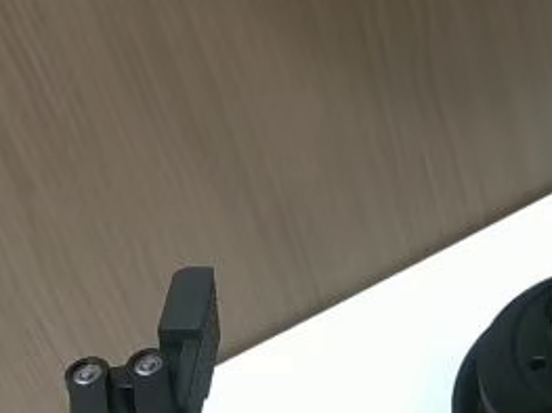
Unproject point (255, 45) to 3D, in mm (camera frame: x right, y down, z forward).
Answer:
(-9, -74, 374)

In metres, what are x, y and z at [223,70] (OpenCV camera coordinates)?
(-0.023, -0.062, 0.374)

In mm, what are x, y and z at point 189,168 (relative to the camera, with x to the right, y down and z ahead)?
(-39, -18, 387)

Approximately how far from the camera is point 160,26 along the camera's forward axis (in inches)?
14.03

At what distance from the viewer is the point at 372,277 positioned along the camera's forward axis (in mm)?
447

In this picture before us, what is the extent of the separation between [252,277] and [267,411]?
0.216 ft

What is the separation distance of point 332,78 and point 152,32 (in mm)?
90

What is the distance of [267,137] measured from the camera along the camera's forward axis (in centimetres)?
39.4

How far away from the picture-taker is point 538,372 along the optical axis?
207 mm

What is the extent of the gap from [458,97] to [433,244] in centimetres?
8.4

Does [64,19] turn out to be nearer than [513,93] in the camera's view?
Yes

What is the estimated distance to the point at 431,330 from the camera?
1.320 feet

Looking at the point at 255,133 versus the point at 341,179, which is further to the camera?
the point at 341,179

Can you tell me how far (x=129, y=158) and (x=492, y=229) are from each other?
205mm

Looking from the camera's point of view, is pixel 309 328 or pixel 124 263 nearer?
pixel 124 263

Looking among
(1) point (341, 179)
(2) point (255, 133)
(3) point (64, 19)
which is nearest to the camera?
(3) point (64, 19)

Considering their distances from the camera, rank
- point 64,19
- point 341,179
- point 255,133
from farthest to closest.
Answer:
point 341,179, point 255,133, point 64,19

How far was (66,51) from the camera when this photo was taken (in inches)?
13.70

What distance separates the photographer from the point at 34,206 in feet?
1.213

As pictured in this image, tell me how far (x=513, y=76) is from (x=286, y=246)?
0.493 ft

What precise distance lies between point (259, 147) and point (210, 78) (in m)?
0.042

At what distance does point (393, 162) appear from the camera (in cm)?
42.4

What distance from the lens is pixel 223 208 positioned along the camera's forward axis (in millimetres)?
401
